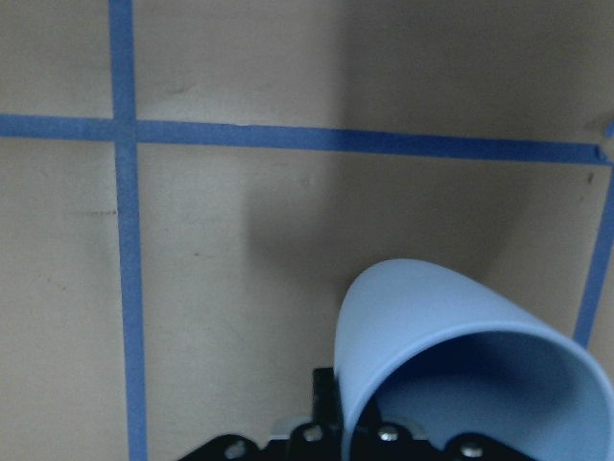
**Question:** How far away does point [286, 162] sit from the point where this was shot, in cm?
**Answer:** 21.0

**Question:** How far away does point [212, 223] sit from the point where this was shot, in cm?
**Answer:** 21.5

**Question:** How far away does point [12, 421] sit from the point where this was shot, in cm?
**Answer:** 23.6

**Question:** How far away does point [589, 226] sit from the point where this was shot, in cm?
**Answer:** 22.7

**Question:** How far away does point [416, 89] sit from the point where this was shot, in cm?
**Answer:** 20.4

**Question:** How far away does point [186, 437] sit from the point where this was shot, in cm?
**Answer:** 24.6

